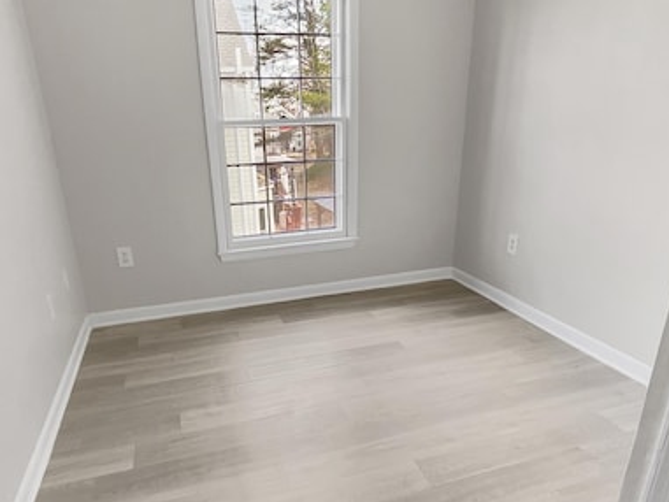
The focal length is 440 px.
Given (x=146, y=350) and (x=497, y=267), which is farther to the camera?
(x=497, y=267)

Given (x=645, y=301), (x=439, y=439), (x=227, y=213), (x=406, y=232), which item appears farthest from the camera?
(x=406, y=232)

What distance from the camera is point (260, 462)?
5.34 feet

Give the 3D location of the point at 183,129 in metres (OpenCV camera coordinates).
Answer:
(-0.91, -0.71, 2.60)

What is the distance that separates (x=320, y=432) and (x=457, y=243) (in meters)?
2.13

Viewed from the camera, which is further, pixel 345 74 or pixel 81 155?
pixel 345 74

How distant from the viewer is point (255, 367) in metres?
2.27

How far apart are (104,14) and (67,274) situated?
140 centimetres

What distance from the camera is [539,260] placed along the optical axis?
2.75 m

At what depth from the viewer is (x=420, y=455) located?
5.51 feet

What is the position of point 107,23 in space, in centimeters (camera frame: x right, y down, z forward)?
(-121, -119, 234)

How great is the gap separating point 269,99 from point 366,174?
2.66 ft

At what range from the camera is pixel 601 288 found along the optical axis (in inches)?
94.1

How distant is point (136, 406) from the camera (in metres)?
1.93

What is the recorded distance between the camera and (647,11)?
208 centimetres

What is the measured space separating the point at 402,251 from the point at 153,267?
180cm

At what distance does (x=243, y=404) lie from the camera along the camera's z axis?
6.44 feet

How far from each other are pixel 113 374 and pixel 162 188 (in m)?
1.13

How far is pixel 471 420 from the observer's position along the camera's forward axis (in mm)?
1886

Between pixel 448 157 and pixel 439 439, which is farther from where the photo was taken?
pixel 448 157

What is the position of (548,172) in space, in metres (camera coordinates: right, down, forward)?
(1.22, -0.43, 2.64)

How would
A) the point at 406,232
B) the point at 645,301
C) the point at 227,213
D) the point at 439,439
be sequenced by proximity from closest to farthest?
the point at 439,439, the point at 645,301, the point at 227,213, the point at 406,232

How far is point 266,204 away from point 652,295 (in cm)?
221
